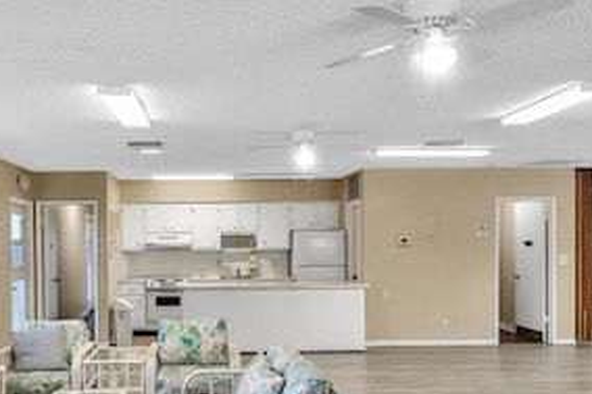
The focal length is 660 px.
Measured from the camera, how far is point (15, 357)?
4.97 meters

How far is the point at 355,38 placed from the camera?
10.7 feet

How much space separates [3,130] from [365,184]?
5.23 meters

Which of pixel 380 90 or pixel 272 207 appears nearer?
pixel 380 90

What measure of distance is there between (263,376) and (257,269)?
7096 millimetres

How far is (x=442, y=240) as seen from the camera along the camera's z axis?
9340 mm

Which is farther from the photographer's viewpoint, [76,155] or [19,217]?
[19,217]

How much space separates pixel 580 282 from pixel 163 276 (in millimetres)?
6061

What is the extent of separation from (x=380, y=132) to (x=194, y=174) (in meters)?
3.97

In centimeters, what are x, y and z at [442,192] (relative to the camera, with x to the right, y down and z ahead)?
(194, -2, 938)

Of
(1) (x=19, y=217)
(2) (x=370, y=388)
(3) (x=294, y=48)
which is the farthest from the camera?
(1) (x=19, y=217)

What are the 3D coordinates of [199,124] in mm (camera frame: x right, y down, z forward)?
(-803, -583, 5361)

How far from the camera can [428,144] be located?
23.0 ft

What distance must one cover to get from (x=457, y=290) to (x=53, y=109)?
6393 mm

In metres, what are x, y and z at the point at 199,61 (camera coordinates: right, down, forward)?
(-0.53, -0.71, 3.53)

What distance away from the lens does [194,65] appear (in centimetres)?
361

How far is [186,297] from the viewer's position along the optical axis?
837cm

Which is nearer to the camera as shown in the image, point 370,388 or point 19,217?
point 370,388

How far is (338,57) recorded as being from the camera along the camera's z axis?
3.62 metres

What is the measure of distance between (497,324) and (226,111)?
591cm

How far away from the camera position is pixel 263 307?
8416 millimetres

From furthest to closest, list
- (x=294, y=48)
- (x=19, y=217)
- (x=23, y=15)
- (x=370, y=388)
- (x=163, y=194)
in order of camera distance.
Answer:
(x=163, y=194) → (x=19, y=217) → (x=370, y=388) → (x=294, y=48) → (x=23, y=15)

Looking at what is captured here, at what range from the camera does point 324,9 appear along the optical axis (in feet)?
9.37
